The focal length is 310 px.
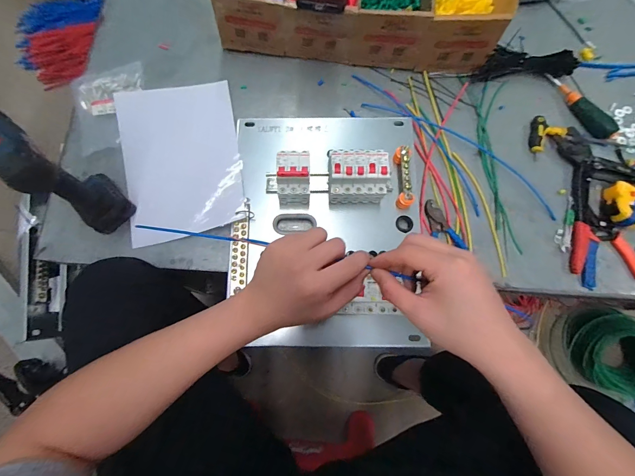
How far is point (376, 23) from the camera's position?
1.789 ft

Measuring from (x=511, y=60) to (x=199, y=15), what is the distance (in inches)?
25.76

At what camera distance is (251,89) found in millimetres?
599

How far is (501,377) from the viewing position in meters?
0.281

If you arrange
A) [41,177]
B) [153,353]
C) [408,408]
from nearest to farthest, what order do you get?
[153,353] → [41,177] → [408,408]

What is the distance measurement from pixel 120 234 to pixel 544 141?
786 mm

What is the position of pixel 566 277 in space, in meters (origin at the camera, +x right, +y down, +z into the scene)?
(0.426, 0.069, 0.548)

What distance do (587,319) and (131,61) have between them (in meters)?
1.353

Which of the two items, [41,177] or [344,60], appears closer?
[41,177]

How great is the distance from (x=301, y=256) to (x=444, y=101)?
1.622 feet

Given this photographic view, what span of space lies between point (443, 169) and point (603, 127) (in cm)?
32.4

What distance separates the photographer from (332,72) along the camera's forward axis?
62.3 cm

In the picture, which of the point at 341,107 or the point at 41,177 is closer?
the point at 41,177

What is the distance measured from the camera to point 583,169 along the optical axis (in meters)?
0.584

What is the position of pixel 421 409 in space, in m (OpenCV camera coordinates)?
(0.281, 0.467, 0.841)

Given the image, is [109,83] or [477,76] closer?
[109,83]

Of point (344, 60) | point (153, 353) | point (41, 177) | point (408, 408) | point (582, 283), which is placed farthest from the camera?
point (408, 408)

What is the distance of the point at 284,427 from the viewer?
2.852 feet

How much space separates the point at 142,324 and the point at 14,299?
69.3 cm

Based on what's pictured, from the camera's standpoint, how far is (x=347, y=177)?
475 millimetres

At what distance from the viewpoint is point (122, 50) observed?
58.8 cm

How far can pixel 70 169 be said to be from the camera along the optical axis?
504mm

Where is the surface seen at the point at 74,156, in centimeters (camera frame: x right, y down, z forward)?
(-42.5, -14.2, 51.4)
